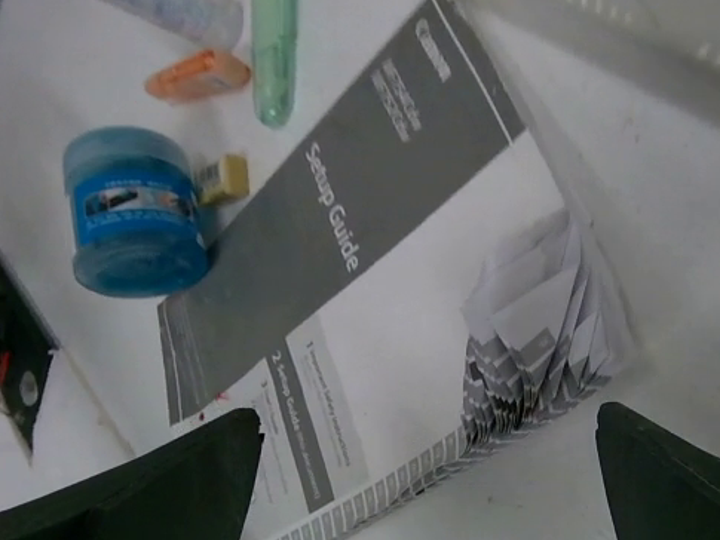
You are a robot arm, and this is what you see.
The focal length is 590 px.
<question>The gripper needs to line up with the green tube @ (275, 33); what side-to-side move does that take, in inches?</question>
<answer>Left 3.2 in</answer>
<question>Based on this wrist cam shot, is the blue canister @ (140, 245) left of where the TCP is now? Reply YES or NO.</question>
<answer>YES</answer>
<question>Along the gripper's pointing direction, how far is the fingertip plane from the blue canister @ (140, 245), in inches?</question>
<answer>5.7 in</answer>
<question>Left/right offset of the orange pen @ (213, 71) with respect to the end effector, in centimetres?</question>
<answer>Left 12.0 cm</answer>
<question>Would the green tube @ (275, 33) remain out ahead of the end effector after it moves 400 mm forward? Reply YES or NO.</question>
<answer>NO</answer>
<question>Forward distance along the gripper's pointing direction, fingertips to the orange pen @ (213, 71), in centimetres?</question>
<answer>23.2 cm</answer>
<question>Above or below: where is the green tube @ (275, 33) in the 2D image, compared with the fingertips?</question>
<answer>Above</answer>
